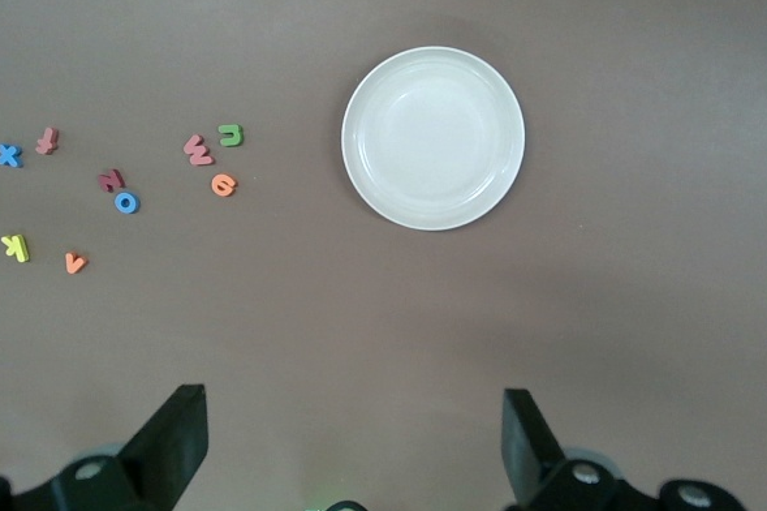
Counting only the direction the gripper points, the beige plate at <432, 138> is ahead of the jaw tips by 16in.
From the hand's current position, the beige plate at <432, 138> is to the right.
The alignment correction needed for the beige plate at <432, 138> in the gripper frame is 2in to the right and 4in up.
